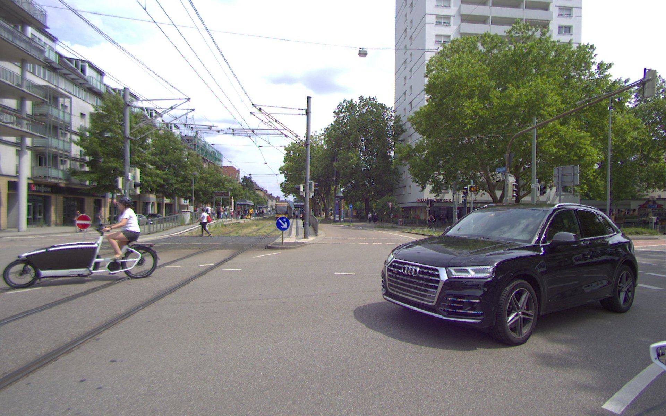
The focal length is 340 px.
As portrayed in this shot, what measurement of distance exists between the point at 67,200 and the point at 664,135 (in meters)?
68.1

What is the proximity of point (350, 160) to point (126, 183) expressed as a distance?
1539 inches

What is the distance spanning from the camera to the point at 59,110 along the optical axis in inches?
1296

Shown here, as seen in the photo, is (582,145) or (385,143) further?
(385,143)

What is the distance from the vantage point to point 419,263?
14.9 feet

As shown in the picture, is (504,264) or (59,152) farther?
(59,152)

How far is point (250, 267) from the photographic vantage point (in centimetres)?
852

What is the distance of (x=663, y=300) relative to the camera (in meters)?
5.93

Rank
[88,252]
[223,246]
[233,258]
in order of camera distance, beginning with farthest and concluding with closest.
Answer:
[223,246] > [233,258] > [88,252]

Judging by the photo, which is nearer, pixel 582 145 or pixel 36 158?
pixel 582 145

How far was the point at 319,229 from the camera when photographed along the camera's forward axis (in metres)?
24.7

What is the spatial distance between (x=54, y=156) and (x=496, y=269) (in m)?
42.9

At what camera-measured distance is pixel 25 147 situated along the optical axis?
3064 centimetres

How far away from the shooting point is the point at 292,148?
75.4 meters

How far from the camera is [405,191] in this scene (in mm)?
60010

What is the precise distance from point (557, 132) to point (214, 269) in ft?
102

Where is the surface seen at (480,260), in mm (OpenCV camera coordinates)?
(1688, 564, 3975)

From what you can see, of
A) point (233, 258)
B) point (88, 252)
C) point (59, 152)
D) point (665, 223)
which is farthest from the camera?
point (665, 223)

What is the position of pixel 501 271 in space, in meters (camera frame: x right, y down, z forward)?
(1.98, 0.70, 4.08)

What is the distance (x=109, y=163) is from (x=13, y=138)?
23.3 feet

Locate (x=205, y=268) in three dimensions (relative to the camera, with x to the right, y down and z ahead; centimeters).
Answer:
(-322, 138, 845)

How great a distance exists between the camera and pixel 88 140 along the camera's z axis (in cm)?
3638

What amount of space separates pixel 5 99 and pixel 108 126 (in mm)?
8172
